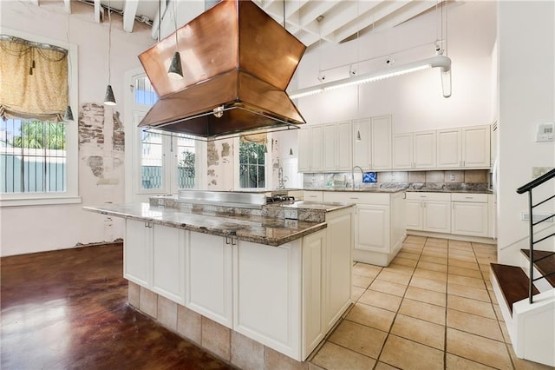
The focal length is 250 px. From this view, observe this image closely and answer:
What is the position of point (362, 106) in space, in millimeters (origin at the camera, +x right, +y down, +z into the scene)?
(2002, -1858, 5965)

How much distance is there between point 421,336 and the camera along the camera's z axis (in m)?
1.83

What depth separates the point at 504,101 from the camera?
2570 millimetres

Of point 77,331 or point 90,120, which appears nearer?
point 77,331

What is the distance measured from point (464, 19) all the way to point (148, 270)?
6.58m

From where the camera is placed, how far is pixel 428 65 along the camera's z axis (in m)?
3.51

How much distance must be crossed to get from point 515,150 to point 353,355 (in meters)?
2.56

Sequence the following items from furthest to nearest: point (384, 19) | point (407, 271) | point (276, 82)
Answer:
point (384, 19) → point (407, 271) → point (276, 82)

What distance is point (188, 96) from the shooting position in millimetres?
2129

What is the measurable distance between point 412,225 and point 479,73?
3.07 metres

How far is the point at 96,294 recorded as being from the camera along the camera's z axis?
2811 millimetres

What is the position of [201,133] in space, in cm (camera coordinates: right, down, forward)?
(-96, -65, 320)

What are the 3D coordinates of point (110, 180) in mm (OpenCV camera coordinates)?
(-3239, -93, 4887)

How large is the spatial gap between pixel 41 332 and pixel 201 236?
1.67 metres

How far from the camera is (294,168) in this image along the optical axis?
812cm

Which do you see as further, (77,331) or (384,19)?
(384,19)

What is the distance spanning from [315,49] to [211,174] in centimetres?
434

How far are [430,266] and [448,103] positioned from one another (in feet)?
11.1

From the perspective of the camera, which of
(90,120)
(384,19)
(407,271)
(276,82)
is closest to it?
(276,82)

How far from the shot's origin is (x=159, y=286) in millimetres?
2184

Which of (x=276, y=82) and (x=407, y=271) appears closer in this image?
(x=276, y=82)

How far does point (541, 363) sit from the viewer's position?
1.54 meters

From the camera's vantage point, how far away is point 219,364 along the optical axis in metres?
1.80
